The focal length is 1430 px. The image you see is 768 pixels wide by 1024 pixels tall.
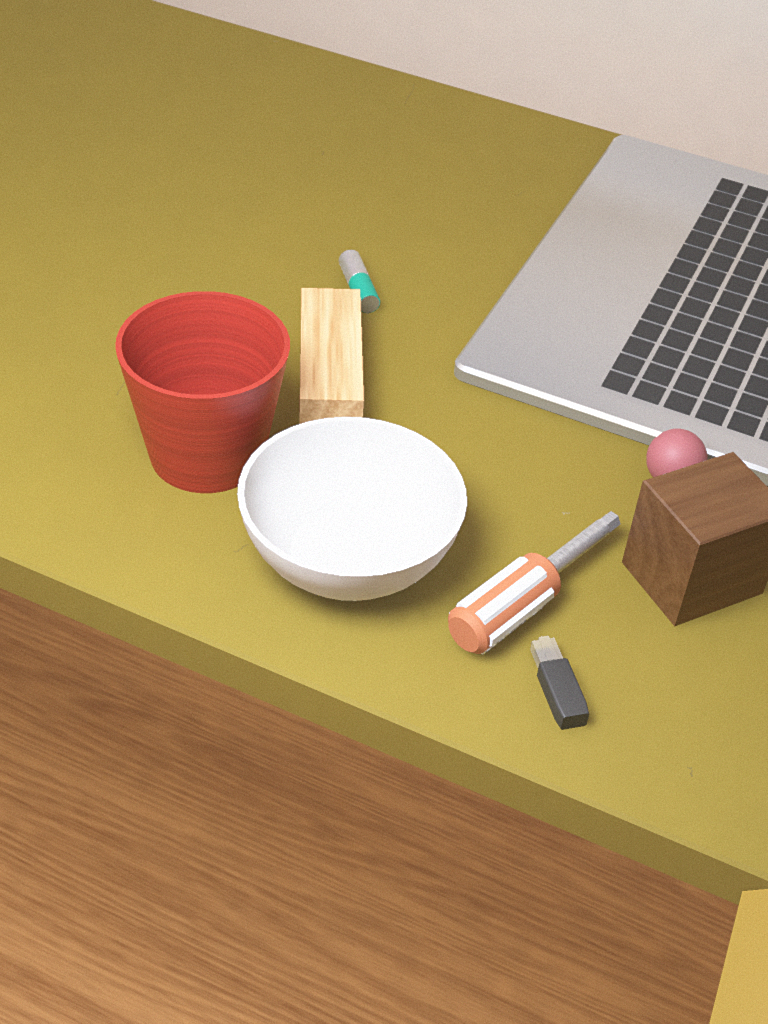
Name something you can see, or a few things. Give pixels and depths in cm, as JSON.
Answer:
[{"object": "ball", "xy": [674, 451], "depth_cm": 77.2}, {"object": "cup", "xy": [203, 363], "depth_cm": 79.0}]

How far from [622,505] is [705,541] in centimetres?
10.6

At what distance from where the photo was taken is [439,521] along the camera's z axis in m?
0.733

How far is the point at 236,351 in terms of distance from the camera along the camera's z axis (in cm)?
78.3

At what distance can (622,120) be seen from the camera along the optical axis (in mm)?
1187

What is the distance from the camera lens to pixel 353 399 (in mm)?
786

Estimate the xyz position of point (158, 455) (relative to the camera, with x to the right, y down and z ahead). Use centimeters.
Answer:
(-11.9, -3.0, 75.6)

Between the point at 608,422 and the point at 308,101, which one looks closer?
the point at 608,422

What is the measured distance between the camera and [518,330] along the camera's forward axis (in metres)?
0.870

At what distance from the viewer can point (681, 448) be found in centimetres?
77.2

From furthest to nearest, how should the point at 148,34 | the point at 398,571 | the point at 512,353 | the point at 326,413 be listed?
the point at 148,34
the point at 512,353
the point at 326,413
the point at 398,571

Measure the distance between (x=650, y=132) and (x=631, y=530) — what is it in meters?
0.563

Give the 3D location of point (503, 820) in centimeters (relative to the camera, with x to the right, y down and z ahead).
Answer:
(12.7, 32.7, 151.4)

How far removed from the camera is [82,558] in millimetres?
730

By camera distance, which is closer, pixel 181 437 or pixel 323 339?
pixel 181 437

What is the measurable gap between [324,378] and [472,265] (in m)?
0.188

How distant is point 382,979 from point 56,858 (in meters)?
0.353

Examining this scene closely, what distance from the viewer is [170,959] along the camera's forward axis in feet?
4.524
